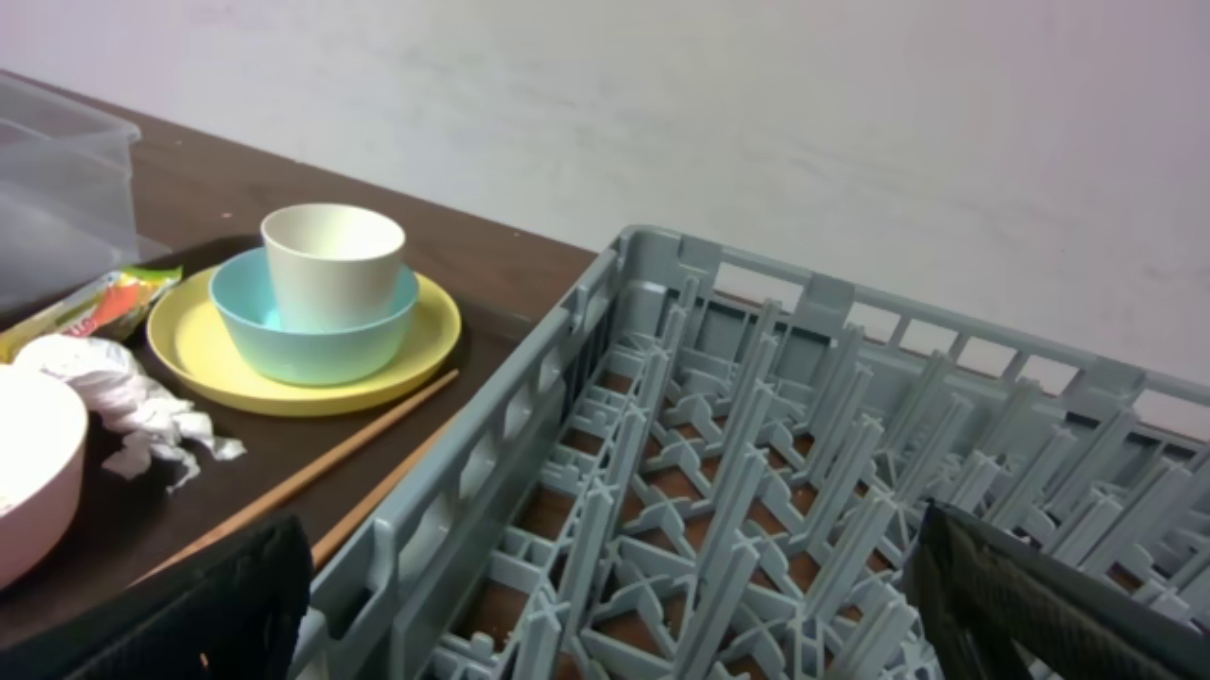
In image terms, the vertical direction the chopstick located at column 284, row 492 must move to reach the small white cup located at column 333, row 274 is up.
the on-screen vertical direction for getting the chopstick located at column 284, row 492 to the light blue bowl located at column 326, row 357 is up
